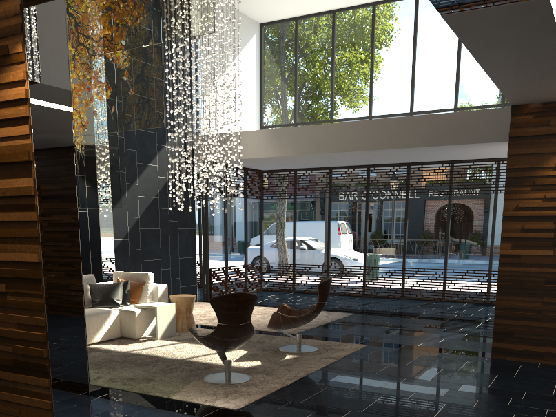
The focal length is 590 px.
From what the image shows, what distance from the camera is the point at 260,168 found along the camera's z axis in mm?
14015

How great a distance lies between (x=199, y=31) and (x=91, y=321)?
438cm

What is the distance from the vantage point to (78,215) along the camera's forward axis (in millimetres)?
3719

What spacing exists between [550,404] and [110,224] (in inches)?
289

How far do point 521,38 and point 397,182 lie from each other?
8292 millimetres

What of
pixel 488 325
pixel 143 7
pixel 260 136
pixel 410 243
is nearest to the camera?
pixel 143 7

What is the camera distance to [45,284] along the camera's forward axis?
11.3 feet

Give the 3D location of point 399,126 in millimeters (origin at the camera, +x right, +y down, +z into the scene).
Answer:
(2022, -1298, 10542)

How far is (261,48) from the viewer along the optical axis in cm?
1451

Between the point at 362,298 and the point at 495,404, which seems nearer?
the point at 495,404

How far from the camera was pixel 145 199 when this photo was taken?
1081cm

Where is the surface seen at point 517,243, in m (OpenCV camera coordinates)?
(2.67, 0.39, 6.79)

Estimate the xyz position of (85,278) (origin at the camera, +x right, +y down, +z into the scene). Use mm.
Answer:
(-2699, 956, 8268)

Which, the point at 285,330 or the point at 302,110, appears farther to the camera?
the point at 302,110

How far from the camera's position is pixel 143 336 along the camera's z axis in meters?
7.92

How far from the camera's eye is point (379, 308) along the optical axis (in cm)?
1118

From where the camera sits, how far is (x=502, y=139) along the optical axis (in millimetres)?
9763

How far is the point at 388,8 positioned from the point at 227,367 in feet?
31.4

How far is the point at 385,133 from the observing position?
10.7 meters

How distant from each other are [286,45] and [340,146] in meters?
4.11

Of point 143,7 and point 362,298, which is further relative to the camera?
point 362,298

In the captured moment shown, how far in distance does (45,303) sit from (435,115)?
8.11 meters

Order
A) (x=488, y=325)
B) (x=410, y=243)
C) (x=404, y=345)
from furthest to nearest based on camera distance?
(x=410, y=243) > (x=488, y=325) > (x=404, y=345)
